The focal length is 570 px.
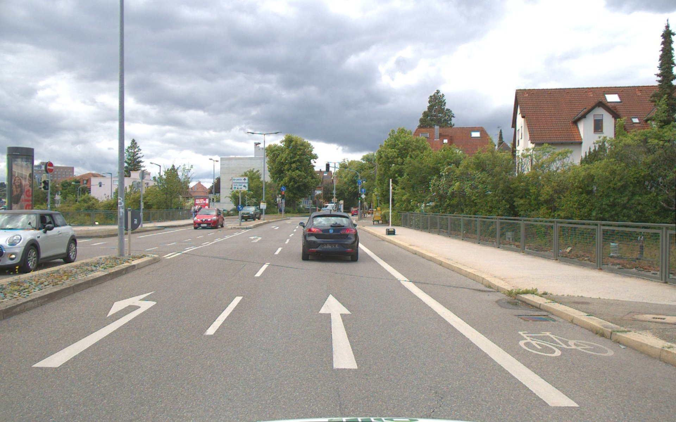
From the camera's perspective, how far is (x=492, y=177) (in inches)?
1542

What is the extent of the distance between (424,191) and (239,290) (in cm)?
3512

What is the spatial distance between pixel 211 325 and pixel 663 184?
104 feet

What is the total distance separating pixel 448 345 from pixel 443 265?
31.7 ft

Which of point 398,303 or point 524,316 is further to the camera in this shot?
point 398,303

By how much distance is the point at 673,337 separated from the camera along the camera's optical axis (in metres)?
6.57

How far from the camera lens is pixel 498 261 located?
618 inches

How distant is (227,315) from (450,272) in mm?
7799

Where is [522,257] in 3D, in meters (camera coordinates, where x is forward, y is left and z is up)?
(16.33, -5.14, -1.38)

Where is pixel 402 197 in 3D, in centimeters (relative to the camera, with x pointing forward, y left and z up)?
(4439, -459, 76)

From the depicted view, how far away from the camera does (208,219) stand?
4148 centimetres

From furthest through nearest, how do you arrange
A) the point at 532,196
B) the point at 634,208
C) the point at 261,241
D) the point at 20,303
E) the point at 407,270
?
the point at 532,196, the point at 634,208, the point at 261,241, the point at 407,270, the point at 20,303

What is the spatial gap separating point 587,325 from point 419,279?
5.36 meters

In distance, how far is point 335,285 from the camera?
11512 millimetres

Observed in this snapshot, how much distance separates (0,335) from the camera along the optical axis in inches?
266

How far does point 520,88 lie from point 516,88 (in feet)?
1.14

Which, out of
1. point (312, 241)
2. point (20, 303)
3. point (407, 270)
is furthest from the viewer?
point (312, 241)

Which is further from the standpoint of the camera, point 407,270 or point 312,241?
point 312,241

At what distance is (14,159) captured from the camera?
111 feet

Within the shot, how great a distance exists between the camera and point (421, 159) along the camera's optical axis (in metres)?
43.7

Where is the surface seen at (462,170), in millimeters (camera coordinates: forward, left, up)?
(39846, -8332, 2521)

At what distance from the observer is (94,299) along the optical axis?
9.36m
